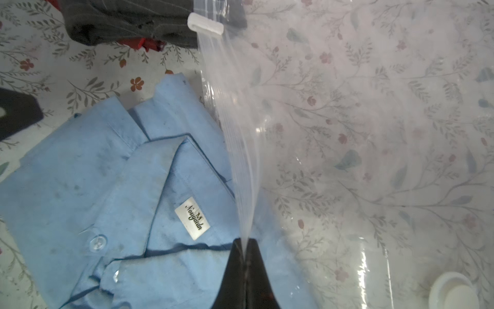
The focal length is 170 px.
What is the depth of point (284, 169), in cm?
19.9
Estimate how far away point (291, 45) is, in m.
0.23
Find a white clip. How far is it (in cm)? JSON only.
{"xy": [199, 24], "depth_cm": 17.3}
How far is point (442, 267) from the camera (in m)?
0.19
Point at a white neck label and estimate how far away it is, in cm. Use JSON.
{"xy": [191, 216], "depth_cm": 15.6}
